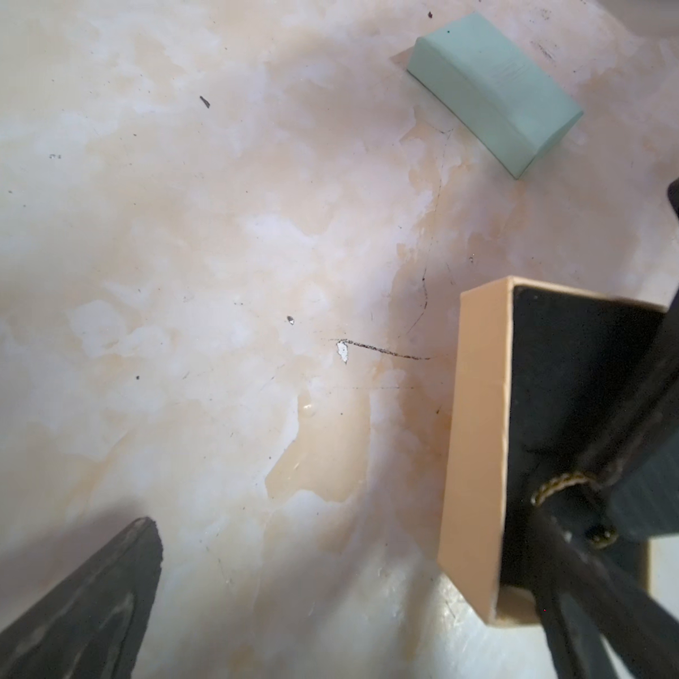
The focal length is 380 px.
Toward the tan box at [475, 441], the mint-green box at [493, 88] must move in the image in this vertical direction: down.
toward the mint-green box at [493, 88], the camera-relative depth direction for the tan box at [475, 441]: farther
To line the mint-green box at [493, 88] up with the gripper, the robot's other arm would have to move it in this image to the left.
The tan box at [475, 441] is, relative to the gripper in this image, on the right.
